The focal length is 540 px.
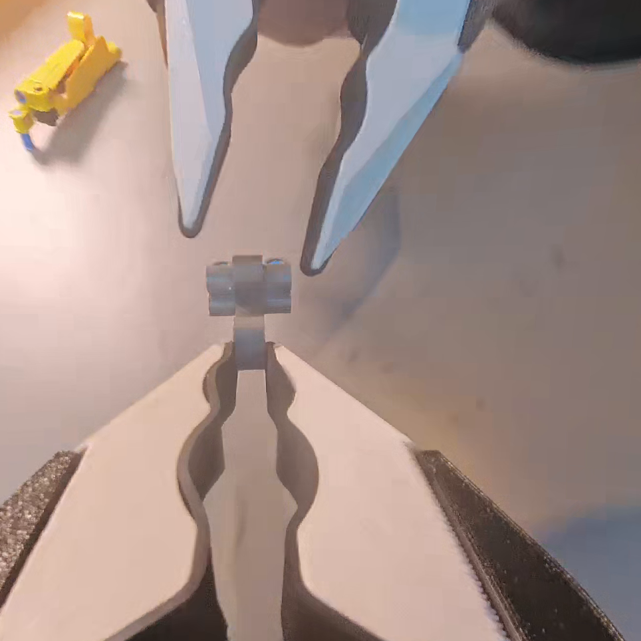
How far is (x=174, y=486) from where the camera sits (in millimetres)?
82

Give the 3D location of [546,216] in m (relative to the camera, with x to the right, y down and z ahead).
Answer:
(0.089, -0.037, 0.241)

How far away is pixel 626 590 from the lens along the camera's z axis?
161mm

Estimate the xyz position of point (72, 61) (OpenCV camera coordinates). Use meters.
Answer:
(-0.115, -0.113, 0.253)

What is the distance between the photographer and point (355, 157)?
0.146 meters

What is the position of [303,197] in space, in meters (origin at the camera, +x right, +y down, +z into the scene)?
(-0.010, -0.048, 0.241)

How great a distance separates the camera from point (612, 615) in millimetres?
156

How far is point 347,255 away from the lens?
0.224 meters

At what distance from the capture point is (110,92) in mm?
271

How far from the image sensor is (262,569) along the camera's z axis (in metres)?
0.154

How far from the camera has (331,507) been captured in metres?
0.082

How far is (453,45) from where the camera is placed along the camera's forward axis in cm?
15.1
